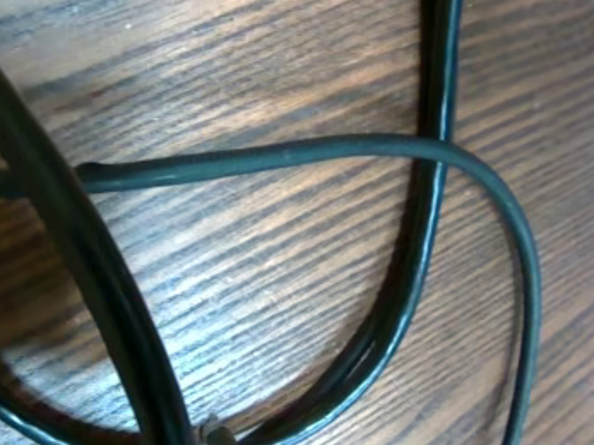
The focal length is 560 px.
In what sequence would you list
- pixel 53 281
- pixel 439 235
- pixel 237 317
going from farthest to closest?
pixel 439 235 → pixel 237 317 → pixel 53 281

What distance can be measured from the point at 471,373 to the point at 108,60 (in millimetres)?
128

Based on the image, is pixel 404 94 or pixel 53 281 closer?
pixel 53 281

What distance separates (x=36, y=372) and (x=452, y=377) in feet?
0.365

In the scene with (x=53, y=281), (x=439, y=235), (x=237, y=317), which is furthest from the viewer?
(x=439, y=235)

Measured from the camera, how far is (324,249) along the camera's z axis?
0.410 feet

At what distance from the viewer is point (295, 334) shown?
5.00 inches

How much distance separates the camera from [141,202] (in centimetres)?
10.0

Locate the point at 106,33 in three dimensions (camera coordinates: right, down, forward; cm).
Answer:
(-3.1, -3.1, 9.0)

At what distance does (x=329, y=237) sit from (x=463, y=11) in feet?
0.182

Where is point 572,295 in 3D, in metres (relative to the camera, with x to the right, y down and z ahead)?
(0.080, 0.022, 0.177)

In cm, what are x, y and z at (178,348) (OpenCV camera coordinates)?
(-2.4, 2.6, 11.2)

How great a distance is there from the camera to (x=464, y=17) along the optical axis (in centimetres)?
12.8

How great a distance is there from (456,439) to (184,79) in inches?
5.15

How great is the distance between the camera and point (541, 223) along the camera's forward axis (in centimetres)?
16.1

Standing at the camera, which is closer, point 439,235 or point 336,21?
point 336,21

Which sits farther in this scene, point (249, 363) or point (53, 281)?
point (249, 363)

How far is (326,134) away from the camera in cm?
11.7

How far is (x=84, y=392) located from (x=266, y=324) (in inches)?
1.62

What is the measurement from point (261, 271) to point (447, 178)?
51 mm

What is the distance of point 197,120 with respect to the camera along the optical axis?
0.102 meters

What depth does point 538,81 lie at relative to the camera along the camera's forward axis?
145mm

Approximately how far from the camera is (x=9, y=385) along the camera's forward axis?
0.311 ft
